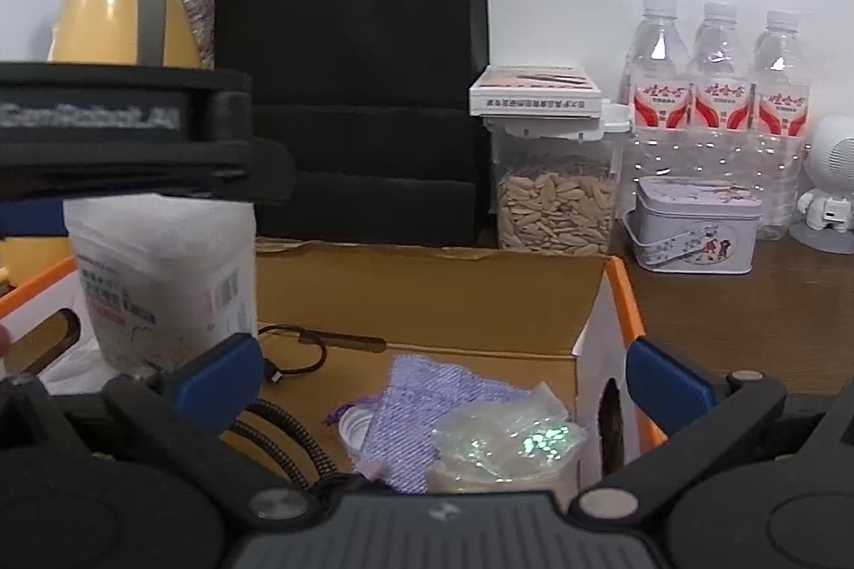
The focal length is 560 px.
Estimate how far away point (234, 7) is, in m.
0.47
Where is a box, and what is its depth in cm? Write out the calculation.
Pixel: (560, 93)
Opposite edges: (470, 90), (600, 92)
Size in the image = √((600 − 470)² + (92 − 90)²) = 130 px
Physical size ≈ 9.5 cm
Depth = focal length × physical size / size in the image = 560 × 9.5 / 130 = 40.9 cm
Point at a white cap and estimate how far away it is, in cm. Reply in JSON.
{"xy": [652, 7], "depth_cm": 47.6}
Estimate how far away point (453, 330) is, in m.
0.33
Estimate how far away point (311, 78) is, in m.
0.48
